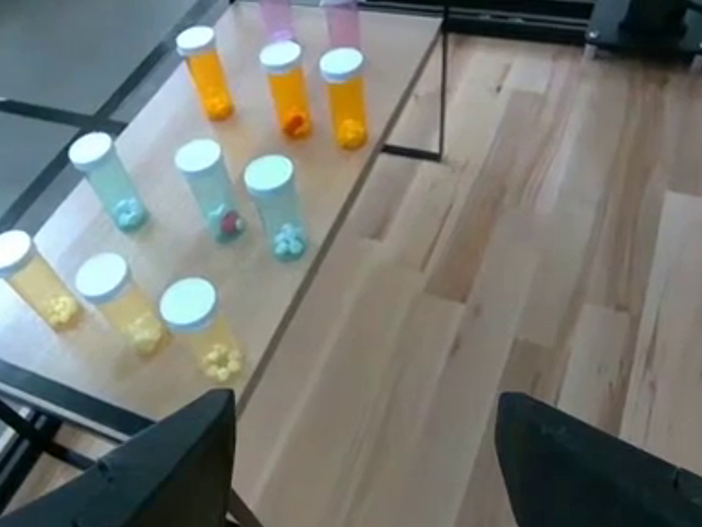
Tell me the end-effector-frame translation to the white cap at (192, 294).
0.072 m to the left, 0.029 m down, 0.166 m forward.
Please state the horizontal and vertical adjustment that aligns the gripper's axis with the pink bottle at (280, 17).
0.046 m to the left, 0.119 m up.
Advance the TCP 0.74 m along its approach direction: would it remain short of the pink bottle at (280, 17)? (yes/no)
No.
